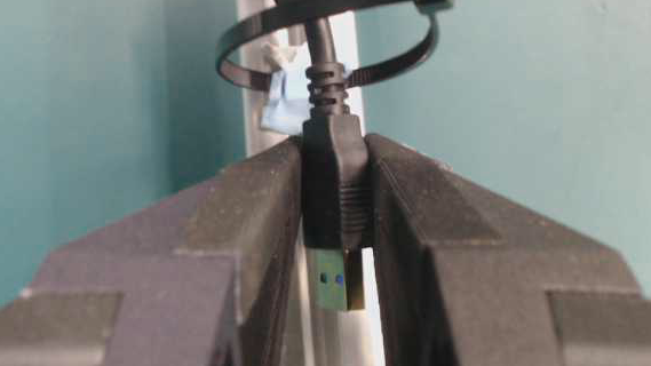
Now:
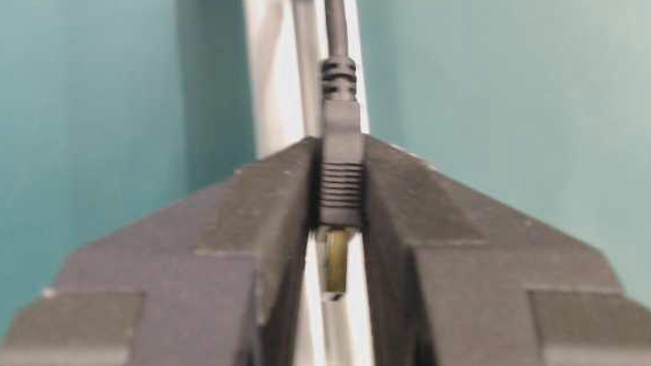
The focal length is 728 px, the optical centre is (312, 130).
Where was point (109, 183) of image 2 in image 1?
hidden
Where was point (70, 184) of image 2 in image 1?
hidden
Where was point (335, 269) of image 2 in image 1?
moved
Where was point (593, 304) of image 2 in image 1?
on the gripper
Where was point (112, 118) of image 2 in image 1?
hidden
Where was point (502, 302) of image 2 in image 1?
on the gripper
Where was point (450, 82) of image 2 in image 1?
hidden
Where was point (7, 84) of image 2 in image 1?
out of view
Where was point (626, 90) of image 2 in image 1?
out of view
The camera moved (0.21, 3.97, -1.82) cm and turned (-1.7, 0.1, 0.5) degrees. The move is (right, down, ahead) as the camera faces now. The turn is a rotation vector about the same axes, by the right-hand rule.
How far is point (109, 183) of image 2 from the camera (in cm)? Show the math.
Match in image 1: hidden, so can't triangulate
Depth ≈ 21.6 cm
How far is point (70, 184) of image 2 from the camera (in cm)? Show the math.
Match in image 1: hidden, so can't triangulate
Depth ≈ 21.6 cm
